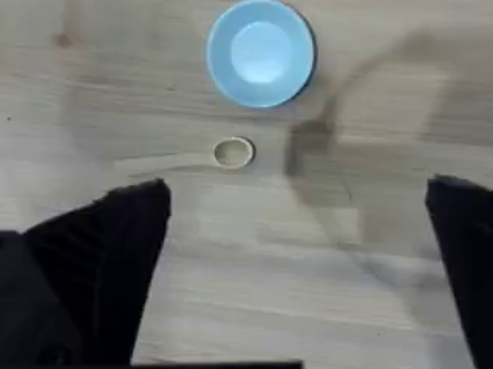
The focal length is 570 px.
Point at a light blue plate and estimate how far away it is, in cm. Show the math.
Location: (261, 42)
Edge pixels: (207, 53), (314, 53)
Size in the image = 314 - 207 = 107 px
Actual size ~ 7.8 cm
Depth = focal length * actual size / size in the image = 570 * 7.8 / 107 = 41.6 cm
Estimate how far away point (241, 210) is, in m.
0.44
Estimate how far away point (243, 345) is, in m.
0.45
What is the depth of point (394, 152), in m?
0.42
